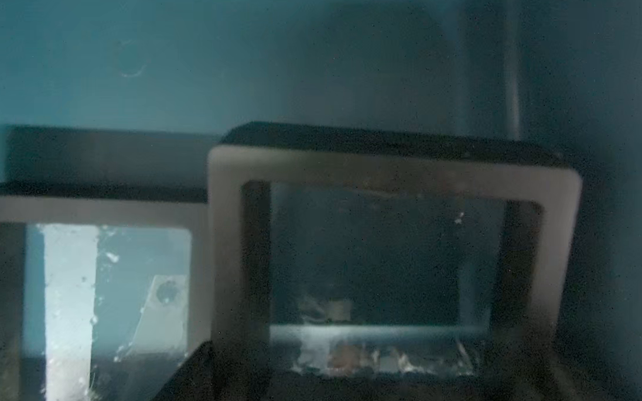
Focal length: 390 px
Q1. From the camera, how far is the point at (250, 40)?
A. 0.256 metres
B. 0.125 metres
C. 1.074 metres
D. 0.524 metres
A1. B.

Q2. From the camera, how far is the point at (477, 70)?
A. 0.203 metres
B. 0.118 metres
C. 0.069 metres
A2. B.

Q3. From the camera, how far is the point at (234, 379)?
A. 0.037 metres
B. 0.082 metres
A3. B.

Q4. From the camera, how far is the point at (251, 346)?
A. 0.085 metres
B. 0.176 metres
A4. A.

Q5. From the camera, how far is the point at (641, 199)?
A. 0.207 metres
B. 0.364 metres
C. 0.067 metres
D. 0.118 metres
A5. C.

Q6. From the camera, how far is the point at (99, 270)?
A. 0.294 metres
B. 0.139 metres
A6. B.

